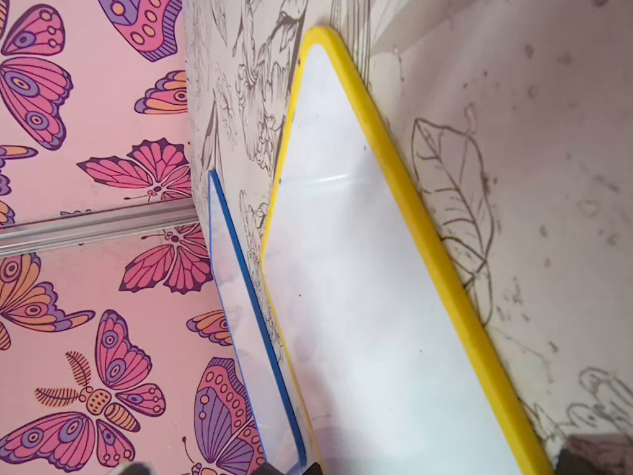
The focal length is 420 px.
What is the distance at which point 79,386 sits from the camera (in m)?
0.63

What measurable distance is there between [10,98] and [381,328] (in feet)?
1.78

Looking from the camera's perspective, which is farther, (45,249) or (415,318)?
(45,249)

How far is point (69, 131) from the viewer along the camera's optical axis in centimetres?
57.7

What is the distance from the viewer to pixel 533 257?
0.09 m

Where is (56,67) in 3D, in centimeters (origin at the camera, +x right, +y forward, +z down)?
(-28.6, 50.0, -17.5)

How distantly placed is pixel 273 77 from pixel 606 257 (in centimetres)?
19.5

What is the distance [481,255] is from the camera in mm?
105

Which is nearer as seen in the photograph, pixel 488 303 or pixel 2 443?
pixel 488 303

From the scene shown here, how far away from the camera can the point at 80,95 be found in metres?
0.54

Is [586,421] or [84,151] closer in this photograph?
[586,421]

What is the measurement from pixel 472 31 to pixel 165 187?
70.1cm

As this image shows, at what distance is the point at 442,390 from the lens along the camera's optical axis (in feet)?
0.43

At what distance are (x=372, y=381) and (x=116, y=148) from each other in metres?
0.57

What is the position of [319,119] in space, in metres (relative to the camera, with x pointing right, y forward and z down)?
(0.002, 0.181, -0.046)

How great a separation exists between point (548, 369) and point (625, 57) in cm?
6.2

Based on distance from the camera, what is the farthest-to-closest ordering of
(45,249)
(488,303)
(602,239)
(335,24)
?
(45,249) → (335,24) → (488,303) → (602,239)

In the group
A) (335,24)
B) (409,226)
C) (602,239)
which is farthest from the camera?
(335,24)

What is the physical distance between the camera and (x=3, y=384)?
61.7cm

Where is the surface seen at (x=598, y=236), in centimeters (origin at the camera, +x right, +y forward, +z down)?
(5.4, 7.4, 0.0)

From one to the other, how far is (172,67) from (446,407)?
0.52m

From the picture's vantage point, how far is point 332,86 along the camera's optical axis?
0.16 m

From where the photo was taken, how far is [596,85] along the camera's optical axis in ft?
0.23
